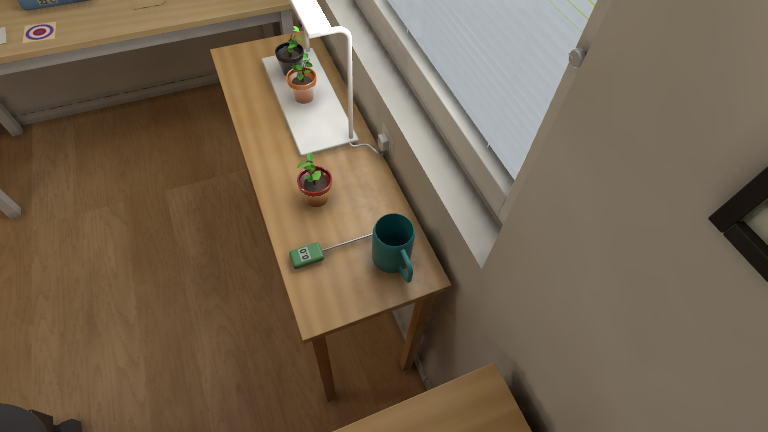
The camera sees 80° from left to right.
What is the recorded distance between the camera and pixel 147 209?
6.981 ft

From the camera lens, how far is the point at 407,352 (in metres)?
1.59

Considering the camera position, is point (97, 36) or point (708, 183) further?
point (97, 36)

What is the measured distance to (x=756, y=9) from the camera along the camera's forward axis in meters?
0.35

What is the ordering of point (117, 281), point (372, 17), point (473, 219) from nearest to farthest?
1. point (473, 219)
2. point (372, 17)
3. point (117, 281)

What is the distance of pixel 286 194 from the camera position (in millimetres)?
1255

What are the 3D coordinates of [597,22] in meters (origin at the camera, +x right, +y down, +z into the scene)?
(0.274, -0.248, 0.587)

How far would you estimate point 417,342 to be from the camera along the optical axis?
1509 mm

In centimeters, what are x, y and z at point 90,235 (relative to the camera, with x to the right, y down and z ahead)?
(-130.8, 8.7, 203.9)

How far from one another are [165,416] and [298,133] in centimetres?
113.9

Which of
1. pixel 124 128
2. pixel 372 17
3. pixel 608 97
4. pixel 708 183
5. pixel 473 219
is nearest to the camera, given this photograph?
pixel 708 183

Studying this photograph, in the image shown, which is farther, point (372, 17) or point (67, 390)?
point (67, 390)

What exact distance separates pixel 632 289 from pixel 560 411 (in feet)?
1.22

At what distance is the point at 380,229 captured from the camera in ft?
3.71

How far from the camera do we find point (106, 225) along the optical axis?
2071mm

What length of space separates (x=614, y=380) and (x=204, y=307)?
163.1cm

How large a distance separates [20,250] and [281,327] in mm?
1208

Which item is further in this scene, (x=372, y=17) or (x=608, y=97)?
(x=372, y=17)

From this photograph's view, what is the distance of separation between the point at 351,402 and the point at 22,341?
4.251ft

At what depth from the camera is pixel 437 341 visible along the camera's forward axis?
4.725ft

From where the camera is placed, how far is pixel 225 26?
5.759ft

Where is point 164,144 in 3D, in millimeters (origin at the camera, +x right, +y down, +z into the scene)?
(-1128, -367, 2350)

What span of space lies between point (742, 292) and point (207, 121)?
246.5cm
